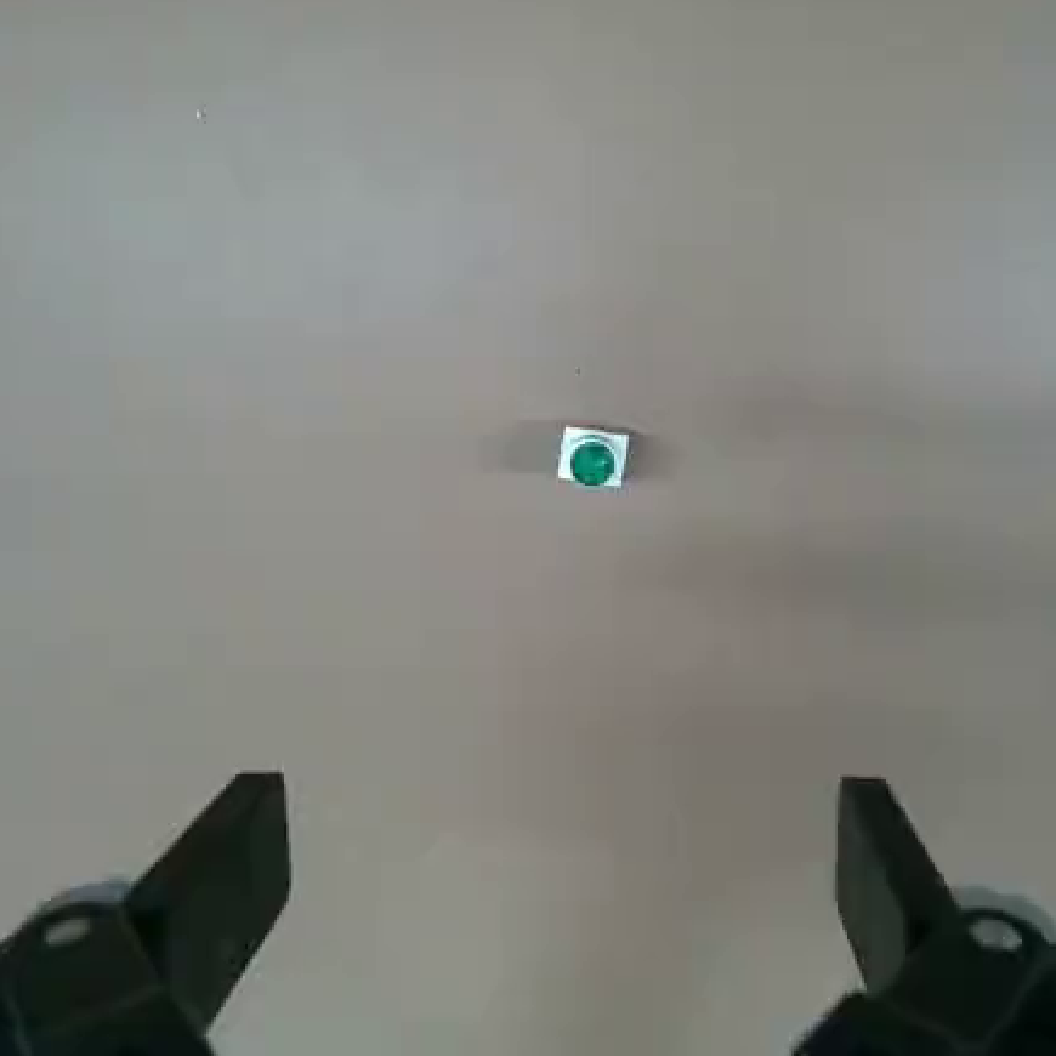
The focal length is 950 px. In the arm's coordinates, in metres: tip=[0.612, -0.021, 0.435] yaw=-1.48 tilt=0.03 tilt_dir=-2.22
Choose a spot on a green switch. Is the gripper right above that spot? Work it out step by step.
Green switch: pixel (593, 457)
Spot straight below the gripper: (597, 482)
Error right in the image: about -0.002 m
Error up in the image: about 0.013 m
Image right, in the arm's axes = (cos(yaw), sin(yaw)) = (cos(-1.48), sin(-1.48)) = (0.091, -0.996)
Image up, in the arm's axes = (-sin(yaw), cos(yaw)) = (0.996, 0.091)
Move = error right * image right + error up * image up = -0.002 * (0.091, -0.996) + 0.013 * (0.996, 0.091) = (0.013, 0.003) m
Target = tip + move = (0.612, -0.021) + (0.013, 0.003) = (0.625, -0.018) m
Distance to move = sqrt(0.013^2 + 0.003^2) = 0.013 m
Lined up (within 0.02 m)? 0.013 < 0.02, so yes
